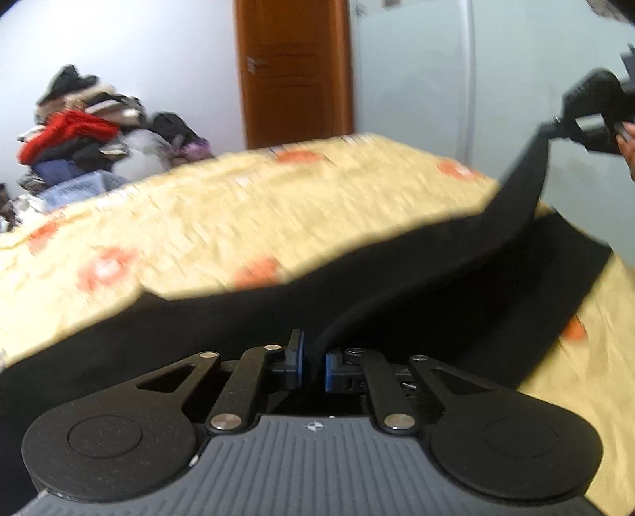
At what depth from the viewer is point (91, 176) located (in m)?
0.755

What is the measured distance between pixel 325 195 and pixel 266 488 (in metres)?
0.399

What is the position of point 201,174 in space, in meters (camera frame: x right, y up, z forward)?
(-0.230, 0.188, 0.557)

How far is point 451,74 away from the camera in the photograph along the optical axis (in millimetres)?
739

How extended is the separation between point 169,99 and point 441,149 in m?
2.056

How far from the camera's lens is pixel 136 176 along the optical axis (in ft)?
4.923

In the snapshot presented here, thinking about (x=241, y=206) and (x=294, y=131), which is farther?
(x=294, y=131)

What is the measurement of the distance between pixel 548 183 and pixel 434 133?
47.7 centimetres

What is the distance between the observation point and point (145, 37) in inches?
58.92

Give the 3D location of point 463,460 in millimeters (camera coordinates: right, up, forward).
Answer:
(30, -39, 44)

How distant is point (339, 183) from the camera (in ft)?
1.455

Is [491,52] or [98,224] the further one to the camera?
[491,52]

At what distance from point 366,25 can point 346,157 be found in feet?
3.431

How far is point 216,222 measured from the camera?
14.59 inches

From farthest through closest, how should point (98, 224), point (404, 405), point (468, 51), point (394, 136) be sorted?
point (394, 136), point (468, 51), point (98, 224), point (404, 405)

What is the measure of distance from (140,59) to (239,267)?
242.4cm

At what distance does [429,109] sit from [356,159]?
0.610 m

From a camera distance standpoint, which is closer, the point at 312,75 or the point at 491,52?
the point at 491,52

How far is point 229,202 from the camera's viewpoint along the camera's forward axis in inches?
16.47

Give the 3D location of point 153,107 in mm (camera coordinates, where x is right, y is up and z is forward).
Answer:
(-1257, 1247, 1834)

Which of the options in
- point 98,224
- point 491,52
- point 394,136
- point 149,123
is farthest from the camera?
point 149,123

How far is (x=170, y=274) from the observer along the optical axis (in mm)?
283

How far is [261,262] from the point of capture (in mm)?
290
